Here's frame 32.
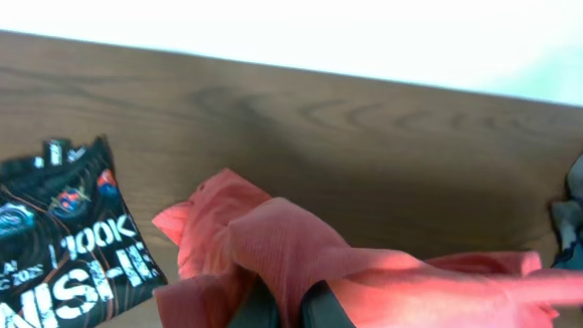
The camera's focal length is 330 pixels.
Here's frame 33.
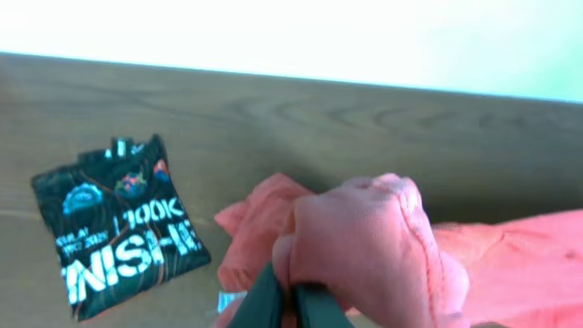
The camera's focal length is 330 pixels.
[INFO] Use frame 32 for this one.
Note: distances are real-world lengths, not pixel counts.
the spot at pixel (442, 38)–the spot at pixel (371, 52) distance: 0.128 metres
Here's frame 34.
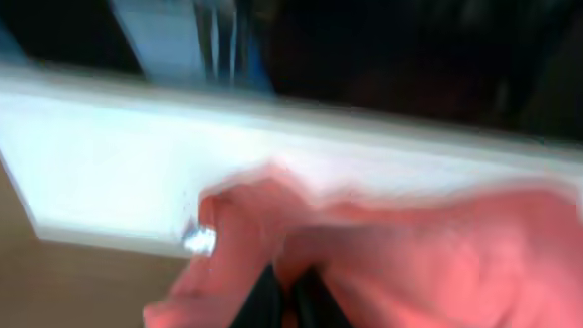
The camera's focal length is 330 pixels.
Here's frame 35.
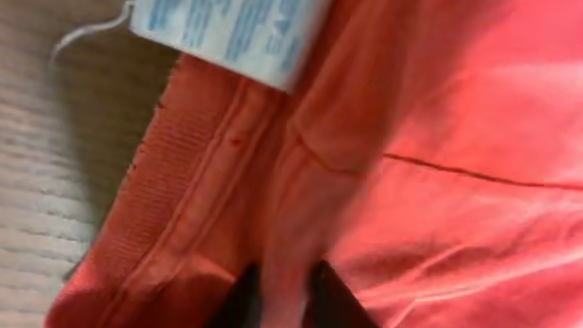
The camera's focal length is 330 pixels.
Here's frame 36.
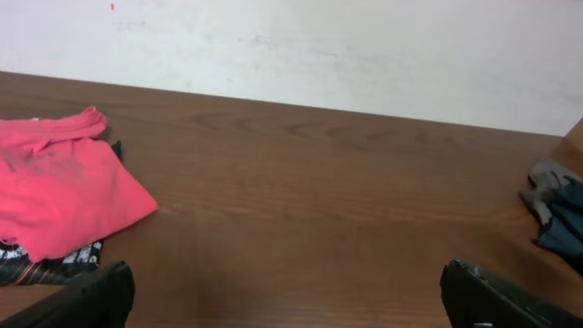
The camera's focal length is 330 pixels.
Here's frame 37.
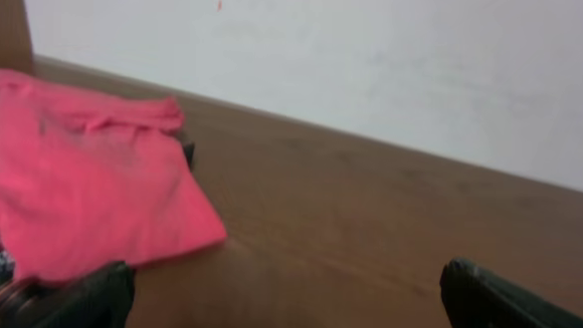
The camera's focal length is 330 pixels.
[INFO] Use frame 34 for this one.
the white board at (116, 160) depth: 0.602 metres
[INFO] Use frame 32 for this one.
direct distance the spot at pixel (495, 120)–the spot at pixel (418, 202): 0.307 metres
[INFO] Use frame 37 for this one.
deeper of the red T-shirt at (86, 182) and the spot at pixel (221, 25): The spot at pixel (221, 25)
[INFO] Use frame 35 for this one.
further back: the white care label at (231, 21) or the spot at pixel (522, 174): The spot at pixel (522, 174)
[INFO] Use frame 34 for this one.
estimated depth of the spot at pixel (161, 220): 0.695 metres
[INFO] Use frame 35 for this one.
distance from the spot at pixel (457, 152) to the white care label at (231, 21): 0.071 metres
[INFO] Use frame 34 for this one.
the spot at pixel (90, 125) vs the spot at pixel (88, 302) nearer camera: The spot at pixel (90, 125)
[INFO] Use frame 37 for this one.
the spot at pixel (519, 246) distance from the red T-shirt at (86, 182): 0.500 metres
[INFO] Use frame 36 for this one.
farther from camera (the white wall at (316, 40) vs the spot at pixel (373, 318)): The white wall at (316, 40)
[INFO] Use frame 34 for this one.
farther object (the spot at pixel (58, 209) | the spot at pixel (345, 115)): The spot at pixel (58, 209)
